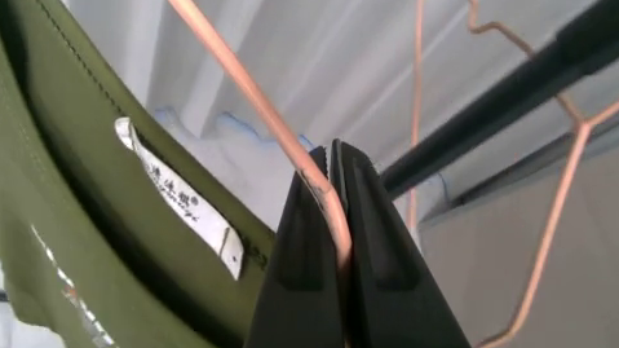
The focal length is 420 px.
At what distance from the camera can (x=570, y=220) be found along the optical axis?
1.08 m

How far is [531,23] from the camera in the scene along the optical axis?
3.011ft

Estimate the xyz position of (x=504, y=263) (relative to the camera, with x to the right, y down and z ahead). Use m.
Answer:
(0.561, 0.257, 1.219)

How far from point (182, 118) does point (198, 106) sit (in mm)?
103

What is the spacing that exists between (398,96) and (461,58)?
0.611ft

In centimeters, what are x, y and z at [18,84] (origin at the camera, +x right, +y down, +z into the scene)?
(-12.1, -3.7, 16.7)

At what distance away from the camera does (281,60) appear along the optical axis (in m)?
1.02

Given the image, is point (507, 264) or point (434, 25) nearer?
point (434, 25)

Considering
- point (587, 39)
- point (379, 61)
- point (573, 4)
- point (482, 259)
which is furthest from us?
point (482, 259)

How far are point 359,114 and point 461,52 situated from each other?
32.3 centimetres

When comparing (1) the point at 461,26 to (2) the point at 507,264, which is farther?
(2) the point at 507,264

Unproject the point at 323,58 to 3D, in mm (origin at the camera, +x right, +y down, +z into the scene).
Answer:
(33, -279, 1016)

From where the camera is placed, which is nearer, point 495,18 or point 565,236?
point 495,18

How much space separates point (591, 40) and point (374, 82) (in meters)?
0.96

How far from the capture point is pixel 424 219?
1541 millimetres

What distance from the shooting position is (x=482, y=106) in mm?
219

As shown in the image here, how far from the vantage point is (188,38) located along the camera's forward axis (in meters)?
0.94

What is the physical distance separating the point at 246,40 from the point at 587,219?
93.0 cm

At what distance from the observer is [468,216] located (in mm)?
1353

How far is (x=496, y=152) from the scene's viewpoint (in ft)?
4.53

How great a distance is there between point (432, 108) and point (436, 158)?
3.236ft

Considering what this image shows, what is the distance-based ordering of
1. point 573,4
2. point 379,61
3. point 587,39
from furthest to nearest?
point 379,61
point 573,4
point 587,39

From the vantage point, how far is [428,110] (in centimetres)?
117.6
